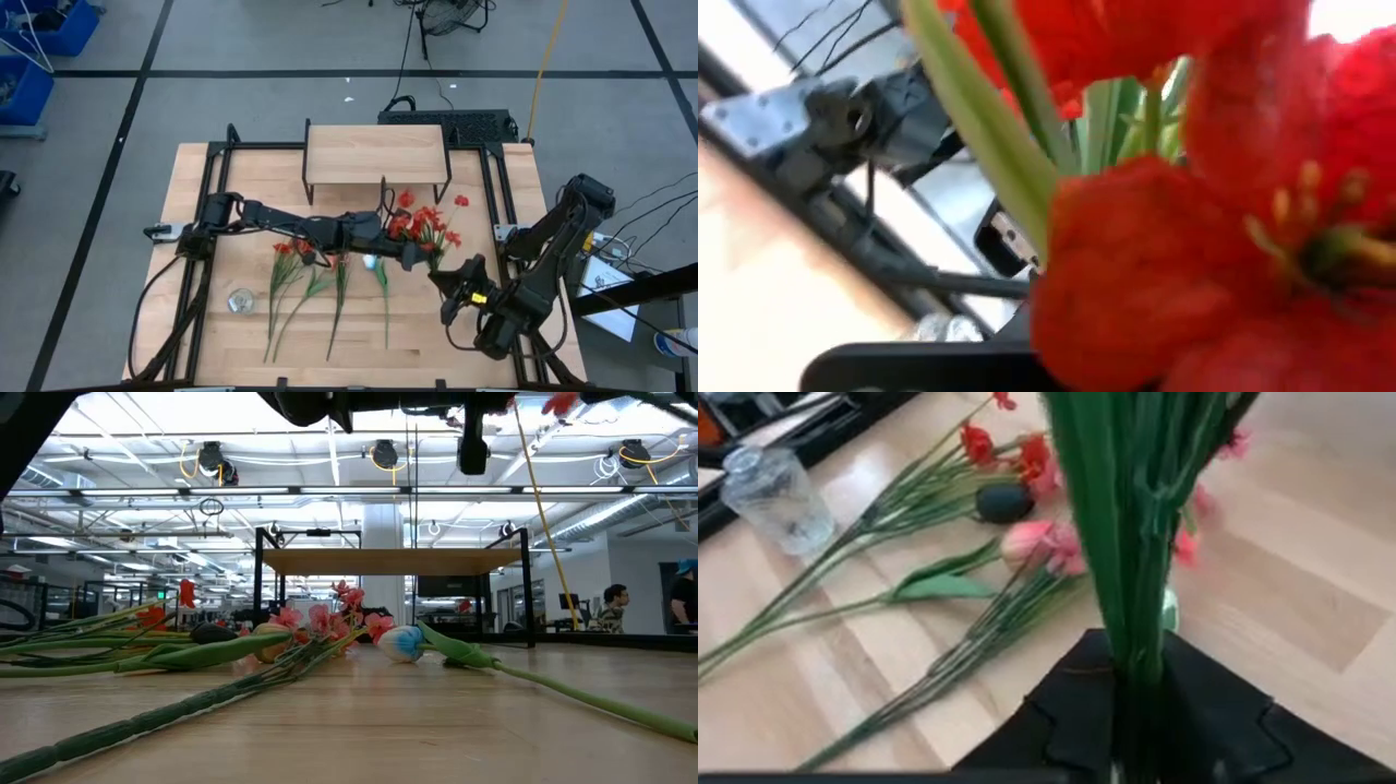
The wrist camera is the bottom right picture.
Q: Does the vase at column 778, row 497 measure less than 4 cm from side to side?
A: Nope.
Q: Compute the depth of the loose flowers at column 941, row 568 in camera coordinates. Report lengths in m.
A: 0.454 m.
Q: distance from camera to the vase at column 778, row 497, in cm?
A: 50.7 cm.
